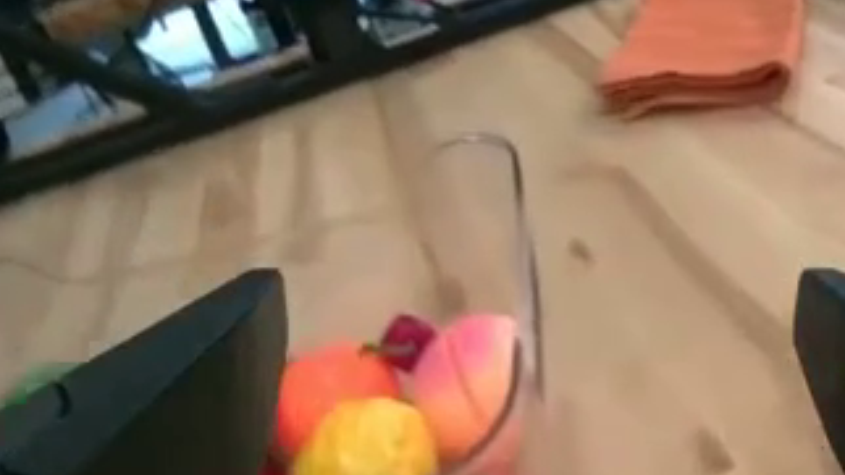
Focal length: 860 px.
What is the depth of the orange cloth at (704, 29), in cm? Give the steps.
Real size: about 12.1 cm
Edge pixels: (625, 39), (805, 18)
Size in pixels = sqrt((805 - 625)^2 + (39 - 18)^2) = 181 px
Depth = focal length * real size / size in pixels = 860 * 12.1 / 181 = 57.5 cm
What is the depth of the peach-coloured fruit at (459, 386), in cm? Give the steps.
Real size: about 4.9 cm
Edge pixels: (431, 434), (500, 316)
Size in pixels = sqrt((500 - 431)^2 + (434 - 316)^2) = 137 px
Depth = focal length * real size / size in pixels = 860 * 4.9 / 137 = 30.8 cm
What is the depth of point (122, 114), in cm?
78.6
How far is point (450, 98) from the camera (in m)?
0.66
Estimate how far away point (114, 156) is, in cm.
73.0
